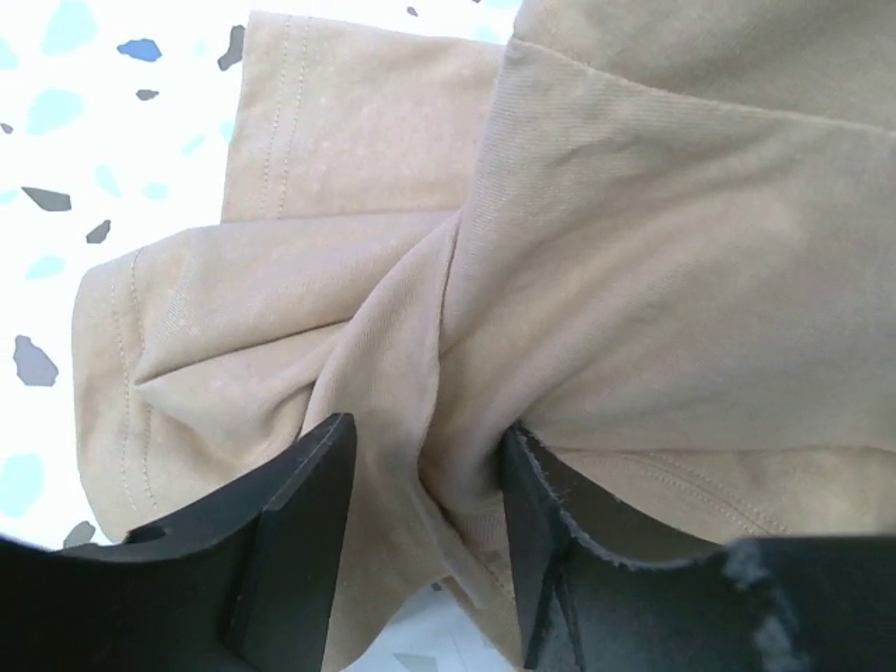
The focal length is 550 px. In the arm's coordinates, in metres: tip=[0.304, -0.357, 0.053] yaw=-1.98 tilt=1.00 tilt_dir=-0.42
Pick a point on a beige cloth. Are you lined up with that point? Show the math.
Beige cloth: pixel (648, 273)
Where the gripper would land if lowered straight down: (426, 430)
Error right in the picture ≈ 0.052 m
Error up in the picture ≈ 0.036 m
Picture right, in the arm's axes = (cos(yaw), sin(yaw)) = (cos(-1.98), sin(-1.98)) = (-0.398, -0.917)
Picture up, in the arm's axes = (-sin(yaw), cos(yaw)) = (0.917, -0.398)
Move = error right × picture right + error up × picture up = 0.052 × (-0.398, -0.917) + 0.036 × (0.917, -0.398) = (0.012, -0.062) m
Goal = tip + move = (0.304, -0.357) + (0.012, -0.062) = (0.316, -0.419) m
Distance to move = √(0.012² + (-0.062)²) = 0.063 m
Lined up (within 0.02 m)? 0.063 ≥ 0.02, so no
